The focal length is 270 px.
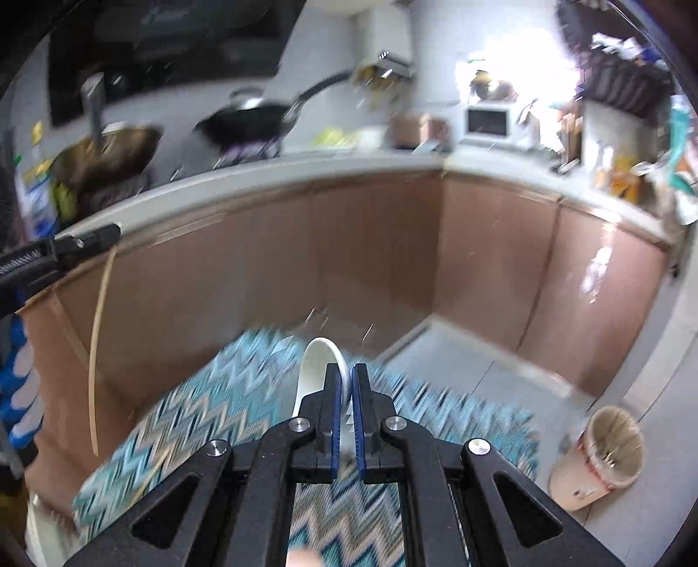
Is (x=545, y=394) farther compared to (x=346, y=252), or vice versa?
(x=545, y=394)

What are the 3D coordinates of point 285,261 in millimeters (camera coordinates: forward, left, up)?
(569, 129, 91)

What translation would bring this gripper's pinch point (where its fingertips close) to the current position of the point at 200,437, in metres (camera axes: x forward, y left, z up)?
(0.213, 0.229, -0.175)

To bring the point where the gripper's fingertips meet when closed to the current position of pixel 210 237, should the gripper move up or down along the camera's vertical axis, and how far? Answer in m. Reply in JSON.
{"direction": "up", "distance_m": 0.155}

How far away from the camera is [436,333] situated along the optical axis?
1229 mm

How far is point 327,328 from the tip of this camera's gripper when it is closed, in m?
0.62

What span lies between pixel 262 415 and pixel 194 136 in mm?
951

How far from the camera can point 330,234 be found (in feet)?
2.07

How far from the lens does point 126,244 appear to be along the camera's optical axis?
12.63 inches

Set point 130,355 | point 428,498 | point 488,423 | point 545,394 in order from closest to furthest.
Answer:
point 428,498 < point 488,423 < point 130,355 < point 545,394

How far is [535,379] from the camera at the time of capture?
0.89m

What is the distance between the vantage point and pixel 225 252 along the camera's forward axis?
18.28 inches

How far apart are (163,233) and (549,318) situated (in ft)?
3.73

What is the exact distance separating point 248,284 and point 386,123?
1.34 m

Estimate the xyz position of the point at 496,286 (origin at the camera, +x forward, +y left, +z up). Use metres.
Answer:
(0.911, -0.577, 0.065)

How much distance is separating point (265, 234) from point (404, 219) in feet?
1.56

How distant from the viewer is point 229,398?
0.42 meters

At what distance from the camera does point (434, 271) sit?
3.560ft

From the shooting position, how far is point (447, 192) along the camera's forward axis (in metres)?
0.90

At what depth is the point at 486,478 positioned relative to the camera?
0.05 m

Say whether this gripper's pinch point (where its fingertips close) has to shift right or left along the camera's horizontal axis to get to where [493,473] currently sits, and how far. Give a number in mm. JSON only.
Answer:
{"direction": "right", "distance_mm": 35}

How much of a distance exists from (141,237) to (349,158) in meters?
0.47

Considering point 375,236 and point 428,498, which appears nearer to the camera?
point 428,498

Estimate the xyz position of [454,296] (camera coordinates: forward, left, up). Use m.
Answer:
(1.080, -0.467, 0.029)

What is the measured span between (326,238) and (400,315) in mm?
503

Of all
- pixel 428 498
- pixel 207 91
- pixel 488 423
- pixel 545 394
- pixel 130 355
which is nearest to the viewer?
pixel 428 498

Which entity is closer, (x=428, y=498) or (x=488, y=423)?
(x=428, y=498)
